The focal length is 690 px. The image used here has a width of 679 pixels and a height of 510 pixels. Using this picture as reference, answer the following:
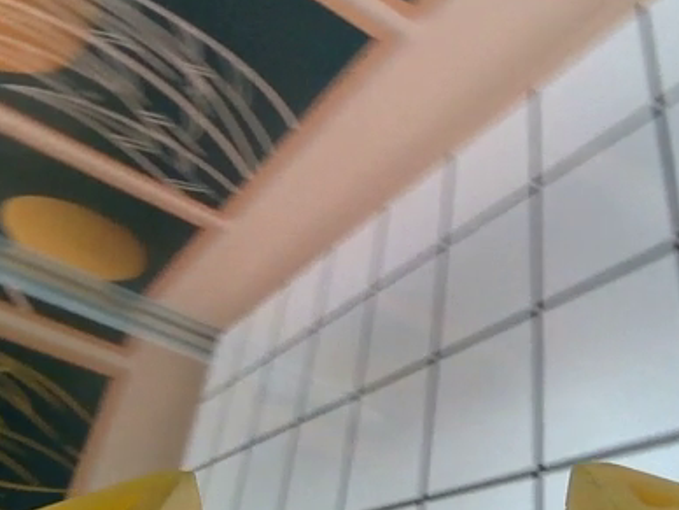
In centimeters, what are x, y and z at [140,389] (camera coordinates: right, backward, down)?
(-26.9, -95.2, 18.3)

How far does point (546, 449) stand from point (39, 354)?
73.2 cm

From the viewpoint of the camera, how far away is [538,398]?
390 millimetres

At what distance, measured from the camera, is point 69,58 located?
62.9 centimetres

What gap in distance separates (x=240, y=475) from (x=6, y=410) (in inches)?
13.53

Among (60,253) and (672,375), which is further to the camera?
(60,253)

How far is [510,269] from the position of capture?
465 millimetres

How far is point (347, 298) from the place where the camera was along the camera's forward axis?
0.666 metres

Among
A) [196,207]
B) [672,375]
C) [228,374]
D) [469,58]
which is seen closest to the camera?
[672,375]

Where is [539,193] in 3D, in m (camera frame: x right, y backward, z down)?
(0.138, -0.471, -0.042)

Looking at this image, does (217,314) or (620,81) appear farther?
(217,314)

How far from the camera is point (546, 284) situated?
16.68 inches

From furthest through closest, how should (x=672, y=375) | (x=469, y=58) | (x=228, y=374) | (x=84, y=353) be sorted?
(x=84, y=353) > (x=228, y=374) > (x=469, y=58) > (x=672, y=375)

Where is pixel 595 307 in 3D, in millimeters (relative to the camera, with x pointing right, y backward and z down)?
(143, -381, 29)

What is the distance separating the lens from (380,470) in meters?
0.496

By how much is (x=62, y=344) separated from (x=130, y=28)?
1.614 ft

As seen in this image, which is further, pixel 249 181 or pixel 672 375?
pixel 249 181

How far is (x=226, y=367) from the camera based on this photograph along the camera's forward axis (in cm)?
89.1

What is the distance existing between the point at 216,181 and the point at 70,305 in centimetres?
33.8

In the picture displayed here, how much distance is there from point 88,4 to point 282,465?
1.417 feet

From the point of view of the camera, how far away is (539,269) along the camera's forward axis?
0.437 metres

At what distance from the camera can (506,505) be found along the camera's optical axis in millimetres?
375

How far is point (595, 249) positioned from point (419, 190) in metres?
0.253
